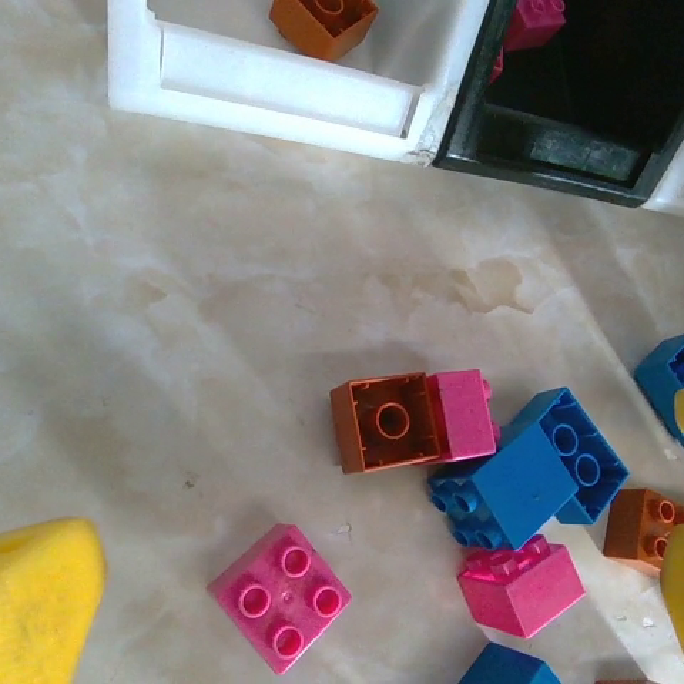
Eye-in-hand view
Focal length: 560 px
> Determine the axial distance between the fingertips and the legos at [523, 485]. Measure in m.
Estimated 0.092 m.
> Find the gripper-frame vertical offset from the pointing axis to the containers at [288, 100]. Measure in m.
It's 0.063 m up.
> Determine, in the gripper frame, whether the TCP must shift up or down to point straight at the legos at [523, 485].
It's down.
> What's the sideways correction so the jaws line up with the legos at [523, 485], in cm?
From here, 5.1 cm right.
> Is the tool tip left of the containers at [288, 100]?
Nope
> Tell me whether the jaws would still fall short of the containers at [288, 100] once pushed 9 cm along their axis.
Yep
